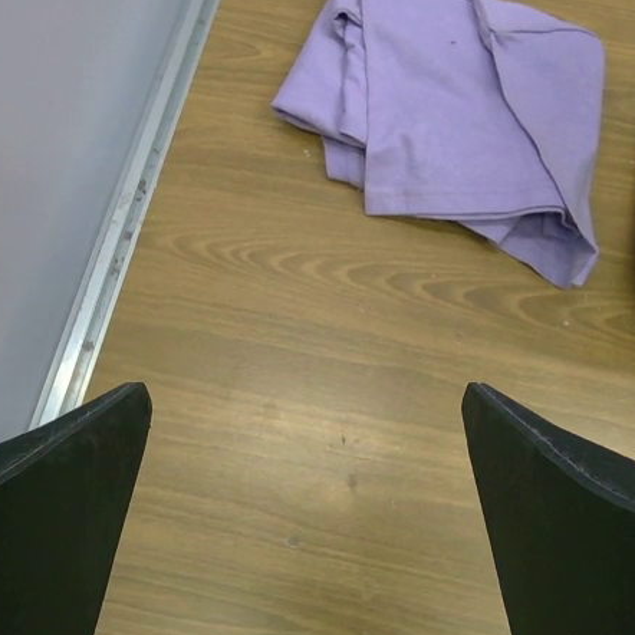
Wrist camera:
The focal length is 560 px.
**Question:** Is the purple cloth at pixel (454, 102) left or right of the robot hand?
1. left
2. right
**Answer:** 2. right

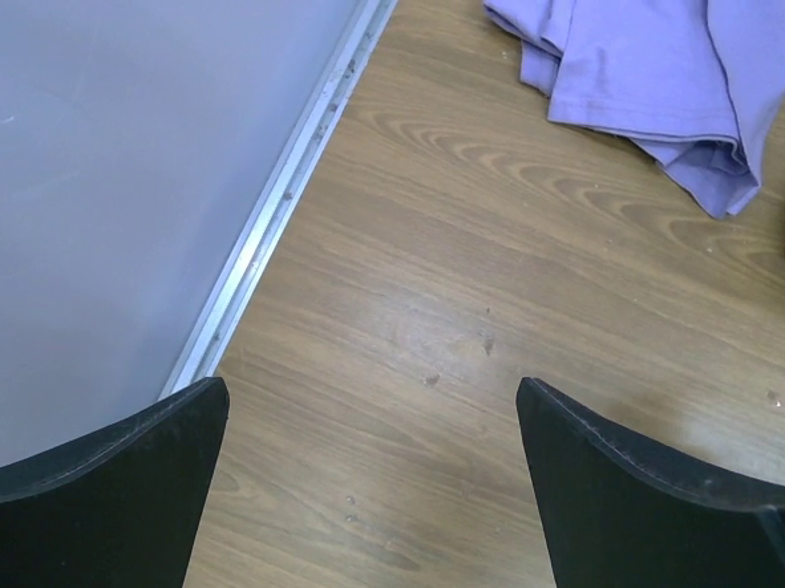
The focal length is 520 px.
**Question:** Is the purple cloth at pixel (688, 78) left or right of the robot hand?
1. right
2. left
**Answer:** 1. right

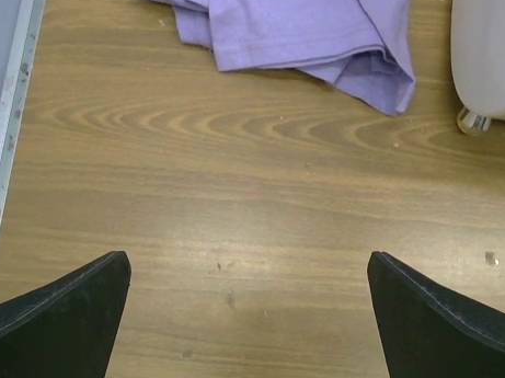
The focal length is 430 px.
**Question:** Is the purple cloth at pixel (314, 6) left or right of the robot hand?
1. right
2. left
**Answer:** 1. right

